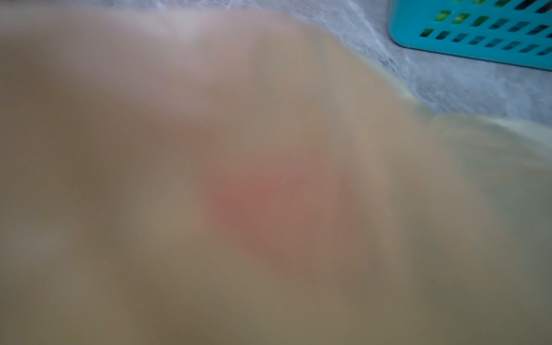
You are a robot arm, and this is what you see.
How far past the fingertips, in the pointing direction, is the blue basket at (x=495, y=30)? About 8.0cm.
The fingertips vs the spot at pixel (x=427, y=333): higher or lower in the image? Higher.
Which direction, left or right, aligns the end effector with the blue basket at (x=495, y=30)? Right.
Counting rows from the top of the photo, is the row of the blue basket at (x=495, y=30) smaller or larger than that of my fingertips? Smaller.
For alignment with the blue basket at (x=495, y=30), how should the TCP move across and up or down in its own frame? Right: 13.4cm, up: 10.7cm.
